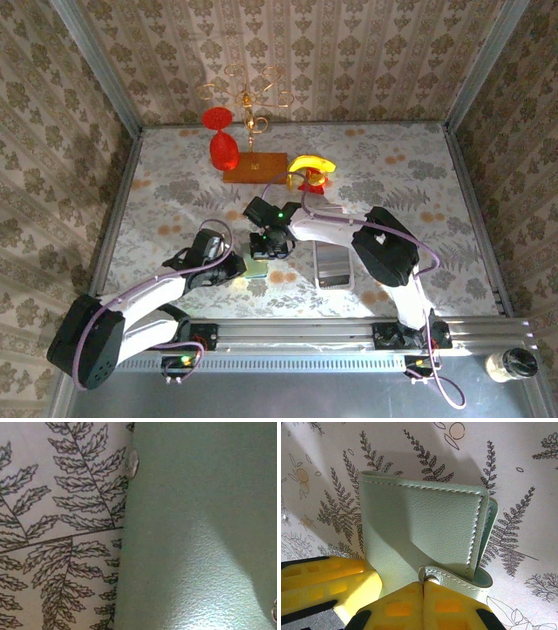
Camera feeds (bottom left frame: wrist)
Give the depth of the sage-green card holder located at (224, 535) relative to the camera.
Answer: The camera is 9.0 centimeters from the sage-green card holder located at (224, 535).
Camera distance of the spot at (80, 443)?
Answer: Its depth is about 8.3 centimeters.
Is the separation between the spot at (43, 541) and the camera under 15 centimeters? (Y/N)
Answer: Y.
What is the true 3D distance from the spot at (114, 469) to the sage-green card holder located at (224, 535)?
Answer: Looks like 3.1 centimeters.
So how far is the spot at (80, 443) from the spot at (141, 560)?
Answer: Roughly 2.9 centimeters in a straight line.
I want to know how far the spot at (141, 560) is from the camera.
Answer: It's roughly 8.3 centimeters from the lens.
Quick one: depth of the spot at (119, 486)?
Answer: Around 9.0 centimeters.
Give me the depth of the spot at (114, 469).
Answer: Looks like 8.8 centimeters.
